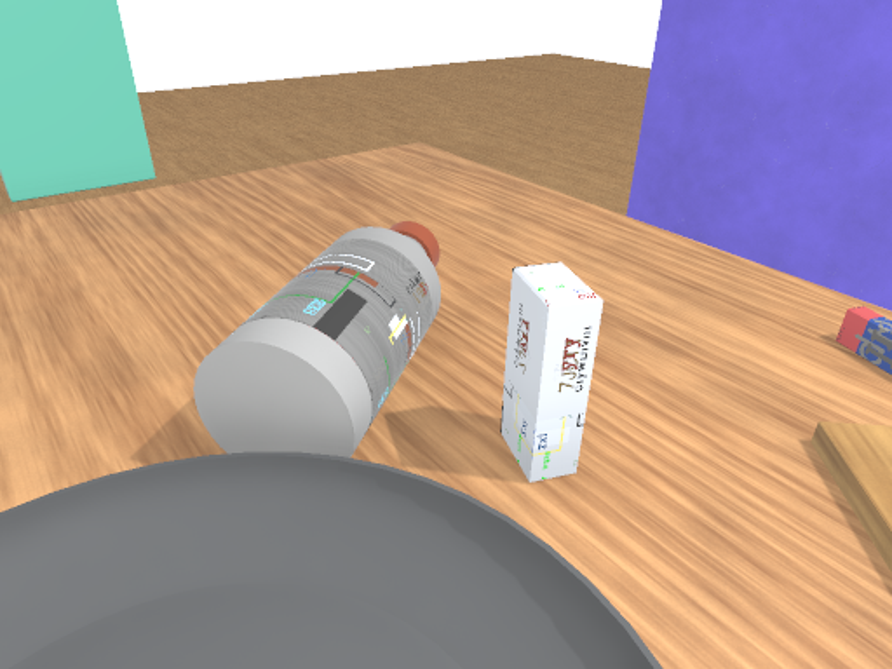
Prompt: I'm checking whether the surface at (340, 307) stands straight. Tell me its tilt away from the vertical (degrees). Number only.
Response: 66

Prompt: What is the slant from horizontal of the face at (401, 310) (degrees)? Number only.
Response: 62

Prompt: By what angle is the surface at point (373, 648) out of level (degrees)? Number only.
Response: 0

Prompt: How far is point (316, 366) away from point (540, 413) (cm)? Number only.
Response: 7.1

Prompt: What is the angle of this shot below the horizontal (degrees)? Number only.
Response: 31

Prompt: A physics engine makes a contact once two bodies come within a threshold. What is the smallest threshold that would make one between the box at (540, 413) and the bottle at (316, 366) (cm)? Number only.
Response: 3.8

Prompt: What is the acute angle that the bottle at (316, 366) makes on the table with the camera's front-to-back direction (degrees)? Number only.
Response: 15

